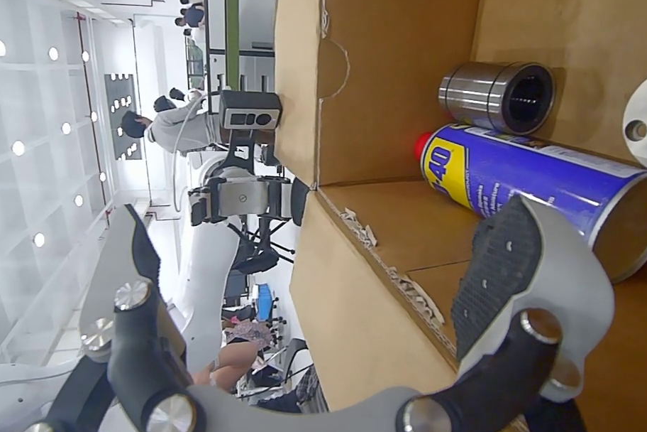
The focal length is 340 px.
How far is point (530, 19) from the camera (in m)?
0.24
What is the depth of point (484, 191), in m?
0.23
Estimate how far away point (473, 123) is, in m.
0.27
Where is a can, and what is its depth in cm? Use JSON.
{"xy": [618, 206], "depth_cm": 15.7}
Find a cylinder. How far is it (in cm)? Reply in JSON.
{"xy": [508, 92], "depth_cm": 22.4}
